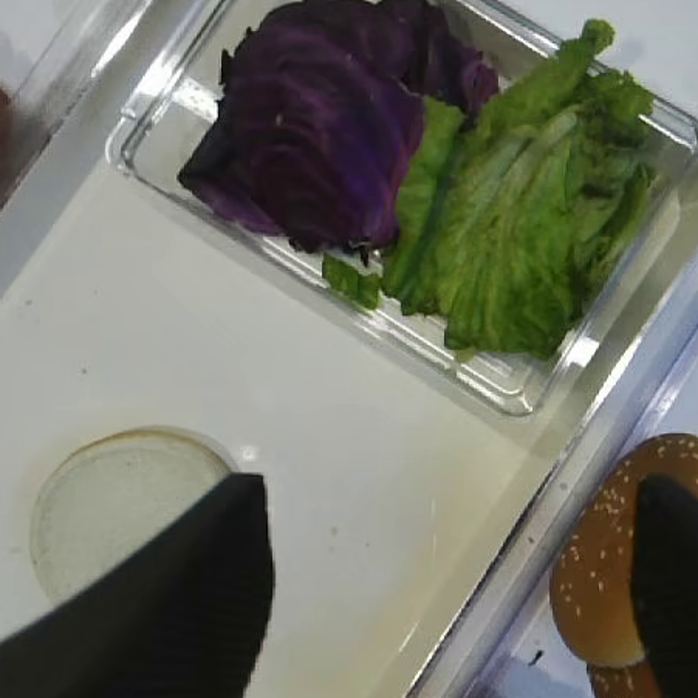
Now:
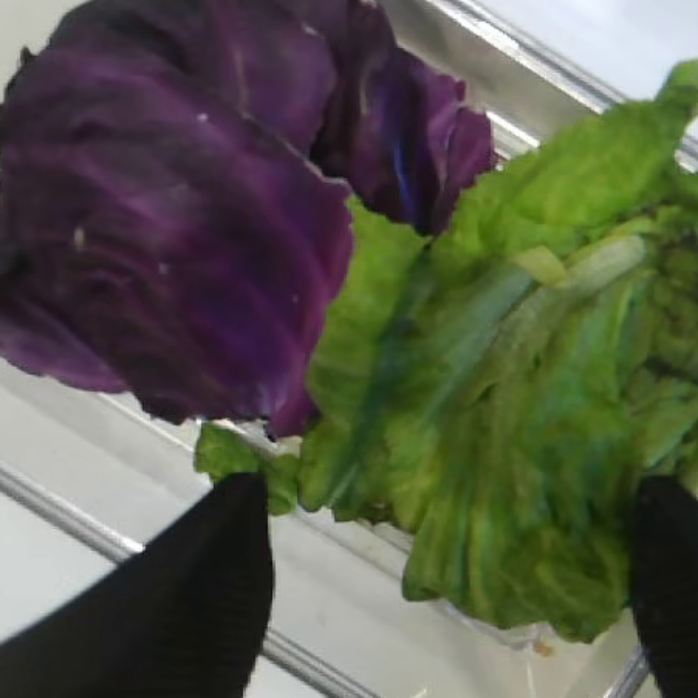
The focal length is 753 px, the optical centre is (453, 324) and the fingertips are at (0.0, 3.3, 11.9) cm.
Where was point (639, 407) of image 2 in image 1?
[578, 216]
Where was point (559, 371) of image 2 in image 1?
[535, 192]
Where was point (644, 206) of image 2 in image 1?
[576, 99]
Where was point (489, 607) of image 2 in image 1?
[497, 337]
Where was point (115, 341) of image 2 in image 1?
[284, 193]
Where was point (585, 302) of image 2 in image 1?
[548, 153]
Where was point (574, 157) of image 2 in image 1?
[541, 75]
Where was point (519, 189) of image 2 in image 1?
[512, 96]
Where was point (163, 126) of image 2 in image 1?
[328, 61]
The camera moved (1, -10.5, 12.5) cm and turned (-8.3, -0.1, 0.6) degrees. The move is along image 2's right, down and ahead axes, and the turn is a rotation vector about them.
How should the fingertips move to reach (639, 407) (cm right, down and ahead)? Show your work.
Match in image 1: (578, 216)
Lens distortion: small
Without the rotation = (578, 216) rotated by (8.3, 0.1, -0.6) degrees = (582, 100)
Disparity in y = 100 − 407 = -307 px
Pixels from centre = 100 − 324 = -224 px
Depth = (focal length × move down − pixels from centre × move ahead) ÷ disparity = (753 × (-10.5) − (-224) × 12.5) ÷ (-307) = (-7906.5 − (-2800)) ÷ (-307) = -5106.5 ÷ (-307) = 16.6 cm
Right of the camera = (x − centre x) × depth ÷ focal length = (639 − 453) × 16.6 ÷ 753 = 4.1 cm
Down from the camera = (y − centre y) × depth ÷ focal length = (407 − 324) × 16.6 ÷ 753 = 1.8 cm
Offset = (right, down, depth) − fingertips = (4.1, 1.8, 16.6) − (0.0, 3.3, 11.9) = (4.1, -1.5, 4.7) cm
Between the fingers? no
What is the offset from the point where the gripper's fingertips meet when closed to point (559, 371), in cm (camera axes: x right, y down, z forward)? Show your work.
Match in image 1: (535, 192)
Lens distortion: small
Without the rotation = (535, 192) rotated by (8.3, 0.1, -0.6) degrees = (537, 75)
Disparity in y = 75 − 371 = -296 px
Pixels from centre = 75 − 324 = -249 px
Depth = (focal length × move down − pixels from centre × move ahead) ÷ disparity = (753 × (-10.5) − (-249) × 12.5) ÷ (-296) = (-7906.5 − (-3112.5)) ÷ (-296) = -4794 ÷ (-296) = 16.2 cm
Right of the camera = (x − centre x) × depth ÷ focal length = (559 − 453) × 16.2 ÷ 753 = 2.3 cm
Down from the camera = (y − centre y) × depth ÷ focal length = (371 − 324) × 16.2 ÷ 753 = 1.0 cm
Offset = (right, down, depth) − fingertips = (2.3, 1.0, 16.2) − (0.0, 3.3, 11.9) = (2.3, -2.3, 4.3) cm
Between the fingers? no
